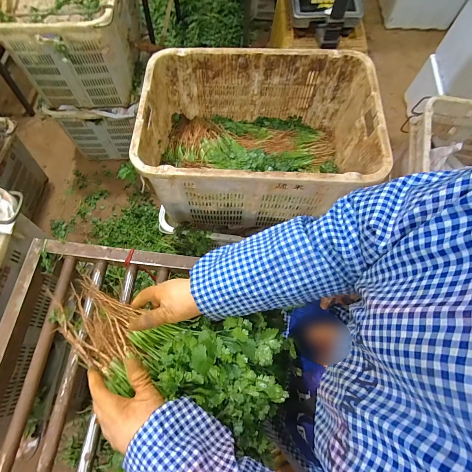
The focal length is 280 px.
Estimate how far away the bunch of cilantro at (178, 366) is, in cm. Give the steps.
Opposite edges: (56, 307), (277, 408)
Real size ≈ 36.8 cm
Apparent size = sqrt((277 - 56)^2 + (408 - 307)^2) = 243 px
Depth = focal length * real size / apparent size = 280 * 36.8 / 243 = 42.4 cm
